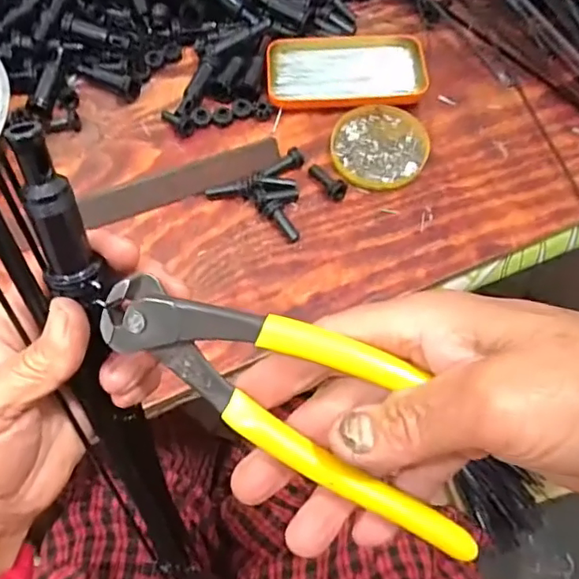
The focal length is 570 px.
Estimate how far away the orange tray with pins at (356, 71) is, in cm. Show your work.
Endpoints: (266, 75), (426, 68)
Real span ≈ 15.0 cm
Span in pixels = sqrt((426 - 266)^2 + (75 - 68)^2) = 160 px
Depth = focal length * real span / span in pixels = 570 * 15.0 / 160 = 53.4 cm
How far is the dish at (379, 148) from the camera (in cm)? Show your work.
Endpoints: (329, 146), (430, 146)
Real span ≈ 9.0 cm
Span in pixels = 430 - 329 = 101 px
Depth = focal length * real span / span in pixels = 570 * 9.0 / 101 = 50.8 cm
